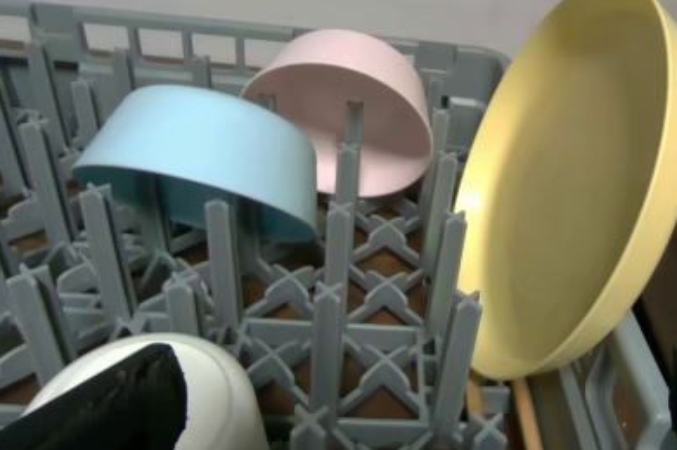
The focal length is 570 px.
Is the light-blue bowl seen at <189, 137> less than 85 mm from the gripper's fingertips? nope
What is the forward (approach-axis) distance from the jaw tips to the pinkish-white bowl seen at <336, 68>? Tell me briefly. The pinkish-white bowl seen at <336, 68> is 238 mm ahead.
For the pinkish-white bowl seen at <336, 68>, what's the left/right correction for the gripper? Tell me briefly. 49 mm left.
